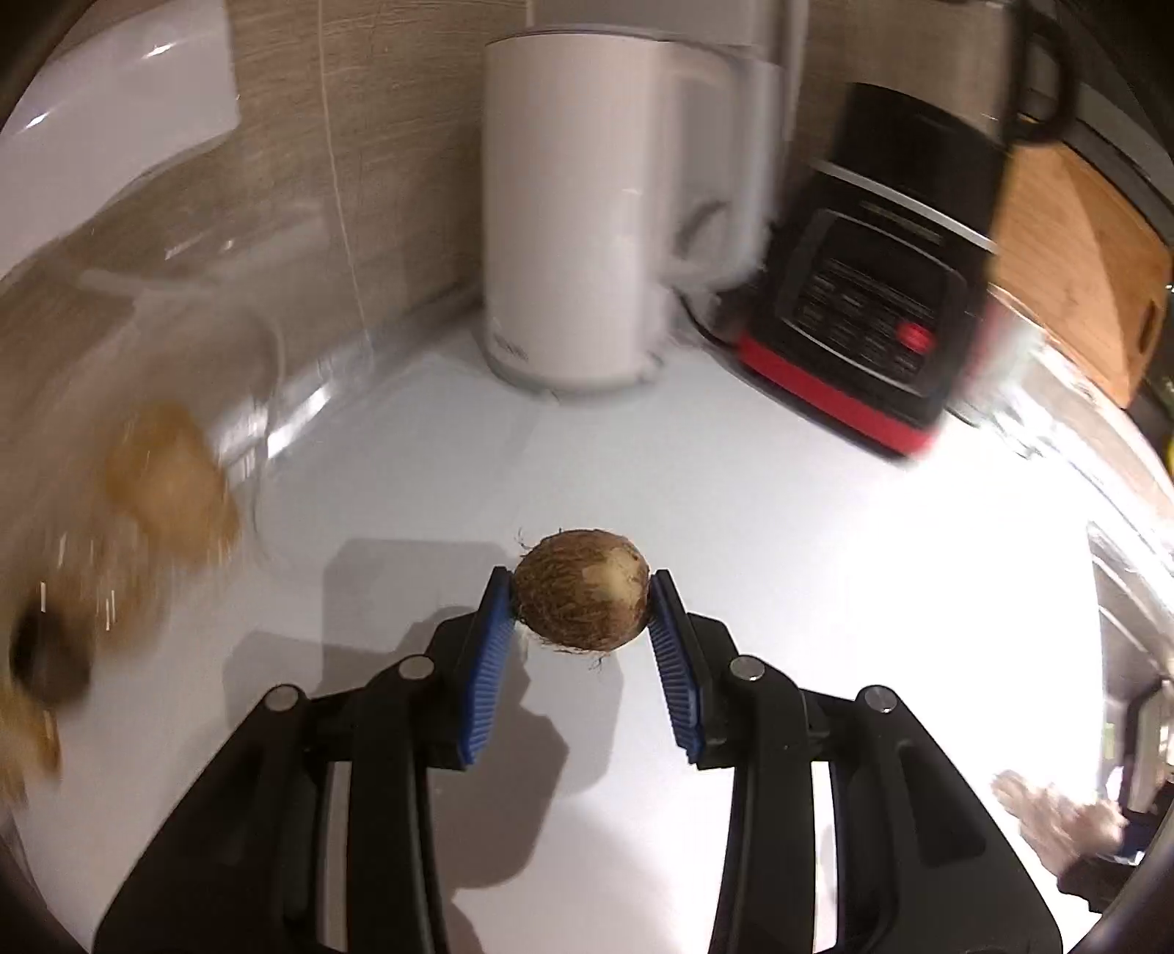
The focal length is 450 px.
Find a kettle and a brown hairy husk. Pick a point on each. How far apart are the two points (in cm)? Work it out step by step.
Kettle: pixel (566, 214), depth ≈ 22.8 cm
Brown hairy husk: pixel (582, 602), depth ≈ 9.7 cm
Gap in the image plane ≈ 17.8 cm
Depth gap = 22.8 - 9.7 = 13.1 cm
Total distance = sqrt(gap in the image plane^2 + depth gap^2) = sqrt(17.8^2 + 13.1^2) = 22.1 cm
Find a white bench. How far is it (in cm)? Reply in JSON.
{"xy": [806, 528], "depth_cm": 23.6}
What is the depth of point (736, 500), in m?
0.249
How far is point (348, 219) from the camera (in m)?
0.246
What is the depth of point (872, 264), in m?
0.234
